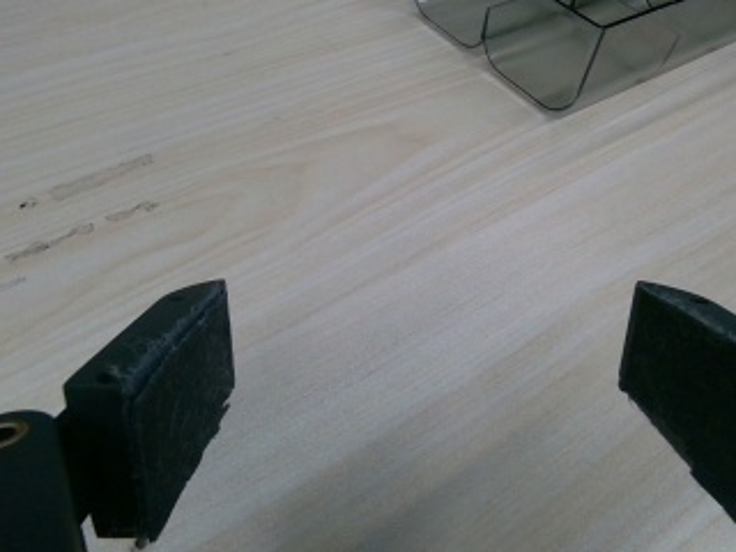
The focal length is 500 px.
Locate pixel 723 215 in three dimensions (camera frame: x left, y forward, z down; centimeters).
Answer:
(-14.1, 19.2, -2.4)

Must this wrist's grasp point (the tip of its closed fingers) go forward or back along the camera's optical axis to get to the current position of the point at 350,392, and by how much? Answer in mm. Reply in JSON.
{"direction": "forward", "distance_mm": 38}

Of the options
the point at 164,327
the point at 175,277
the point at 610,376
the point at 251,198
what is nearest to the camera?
the point at 164,327

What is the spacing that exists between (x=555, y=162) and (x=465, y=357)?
10.2 centimetres

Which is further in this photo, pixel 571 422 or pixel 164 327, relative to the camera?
pixel 571 422

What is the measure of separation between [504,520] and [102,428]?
0.106 m

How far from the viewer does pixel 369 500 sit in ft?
0.438

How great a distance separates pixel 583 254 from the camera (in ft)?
0.593

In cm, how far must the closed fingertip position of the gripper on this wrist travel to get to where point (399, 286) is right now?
6.0

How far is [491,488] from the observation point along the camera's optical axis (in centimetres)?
13.5

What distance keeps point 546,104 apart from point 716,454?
190mm

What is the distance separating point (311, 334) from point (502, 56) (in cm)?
17.1

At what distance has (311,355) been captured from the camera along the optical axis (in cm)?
15.8

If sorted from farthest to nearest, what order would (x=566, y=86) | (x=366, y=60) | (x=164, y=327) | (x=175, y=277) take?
(x=366, y=60) > (x=566, y=86) > (x=175, y=277) > (x=164, y=327)

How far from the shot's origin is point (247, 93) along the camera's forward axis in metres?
0.233

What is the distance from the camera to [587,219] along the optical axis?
190 mm

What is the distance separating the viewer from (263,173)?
203 mm

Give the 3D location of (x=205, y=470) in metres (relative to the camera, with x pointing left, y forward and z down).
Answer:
(0.044, 0.138, 0.053)

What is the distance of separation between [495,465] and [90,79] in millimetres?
242

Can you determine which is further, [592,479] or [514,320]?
[514,320]

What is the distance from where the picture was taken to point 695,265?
0.178m

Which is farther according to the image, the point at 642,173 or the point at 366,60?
the point at 366,60

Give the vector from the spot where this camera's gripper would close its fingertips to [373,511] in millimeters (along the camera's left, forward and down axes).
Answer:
(12, 19, 55)

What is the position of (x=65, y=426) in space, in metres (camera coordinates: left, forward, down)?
(0.039, 0.065, 0.019)

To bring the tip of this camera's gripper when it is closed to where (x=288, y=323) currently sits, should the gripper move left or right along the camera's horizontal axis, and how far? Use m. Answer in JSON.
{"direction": "left", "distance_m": 0.039}

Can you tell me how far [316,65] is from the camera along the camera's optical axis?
246 millimetres

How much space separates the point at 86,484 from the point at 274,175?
152 mm
